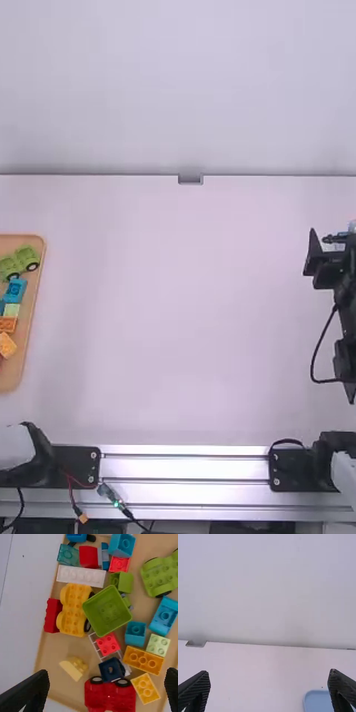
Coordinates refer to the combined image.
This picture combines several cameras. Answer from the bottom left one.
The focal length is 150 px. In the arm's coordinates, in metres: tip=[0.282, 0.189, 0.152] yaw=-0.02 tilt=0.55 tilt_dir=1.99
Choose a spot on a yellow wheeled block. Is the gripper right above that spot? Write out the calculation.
Yellow wheeled block: pixel (73, 602)
Where the gripper would land: (131, 647)
Offset right in the picture ≈ -0.105 m
Offset up in the picture ≈ 0.082 m
Picture right, in the arm's axes = (cos(yaw), sin(yaw)) = (cos(-0.02), sin(-0.02)) = (1.000, -0.020)
Picture up, in the arm's axes = (-sin(yaw), cos(yaw)) = (0.020, 1.000)
Move = offset right × picture right + offset up × picture up = -0.105 × (1.000, -0.020) + 0.082 × (0.020, 1.000) = (-0.103, 0.084) m
Goal = tip + move = (0.282, 0.189) + (-0.103, 0.084) = (0.179, 0.273) m
Length of the move = √((-0.103)² + 0.084²) = 0.133 m
Lined up (within 0.02 m)? 0.133 ≥ 0.02, so no
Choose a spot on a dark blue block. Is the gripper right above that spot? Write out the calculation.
Dark blue block: pixel (111, 669)
Where the gripper would land: (131, 647)
Offset right in the picture ≈ -0.033 m
Offset up in the picture ≈ -0.039 m
Picture right, in the arm's axes = (cos(yaw), sin(yaw)) = (cos(-0.02), sin(-0.02)) = (1.000, -0.020)
Picture up, in the arm's axes = (-sin(yaw), cos(yaw)) = (0.020, 1.000)
Move = offset right × picture right + offset up × picture up = -0.033 × (1.000, -0.020) + (-0.039) × (0.020, 1.000) = (-0.034, -0.038) m
Goal = tip + move = (0.282, 0.189) + (-0.034, -0.038) = (0.248, 0.151) m
Length of the move = √((-0.034)² + (-0.038)²) = 0.051 m
Lined up (within 0.02 m)? 0.051 ≥ 0.02, so no
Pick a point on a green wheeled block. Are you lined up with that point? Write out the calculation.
Green wheeled block: pixel (174, 570)
Where the gripper would land: (131, 647)
Offset right in the picture ≈ 0.071 m
Offset up in the picture ≈ 0.122 m
Picture right, in the arm's axes = (cos(yaw), sin(yaw)) = (cos(-0.02), sin(-0.02)) = (1.000, -0.020)
Picture up, in the arm's axes = (-sin(yaw), cos(yaw)) = (0.020, 1.000)
Move = offset right × picture right + offset up × picture up = 0.071 × (1.000, -0.020) + 0.122 × (0.020, 1.000) = (0.073, 0.121) m
Goal = tip + move = (0.282, 0.189) + (0.073, 0.121) = (0.355, 0.310) m
Length of the move = √(0.073² + 0.121²) = 0.141 m
Lined up (within 0.02 m)? 0.141 ≥ 0.02, so no
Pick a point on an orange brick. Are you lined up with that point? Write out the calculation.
Orange brick: pixel (143, 661)
Where the gripper would land: (131, 647)
Offset right in the picture ≈ 0.021 m
Offset up in the picture ≈ -0.025 m
Picture right, in the arm's axes = (cos(yaw), sin(yaw)) = (cos(-0.02), sin(-0.02)) = (1.000, -0.020)
Picture up, in the arm's axes = (-sin(yaw), cos(yaw)) = (0.020, 1.000)
Move = offset right × picture right + offset up × picture up = 0.021 × (1.000, -0.020) + (-0.025) × (0.020, 1.000) = (0.021, -0.025) m
Goal = tip + move = (0.282, 0.189) + (0.021, -0.025) = (0.303, 0.164) m
Length of the move = √(0.021² + (-0.025)²) = 0.033 m
Lined up (within 0.02 m)? 0.033 ≥ 0.02, so no
